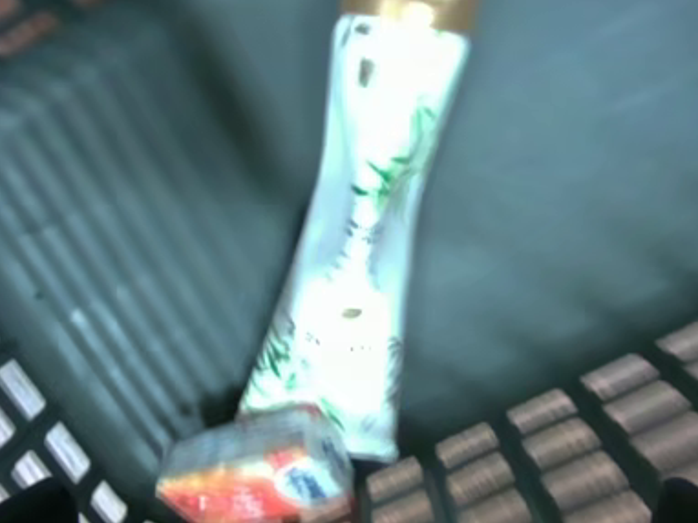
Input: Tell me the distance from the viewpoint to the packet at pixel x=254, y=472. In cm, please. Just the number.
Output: 25.0
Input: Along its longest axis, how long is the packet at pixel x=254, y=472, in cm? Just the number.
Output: 8.5
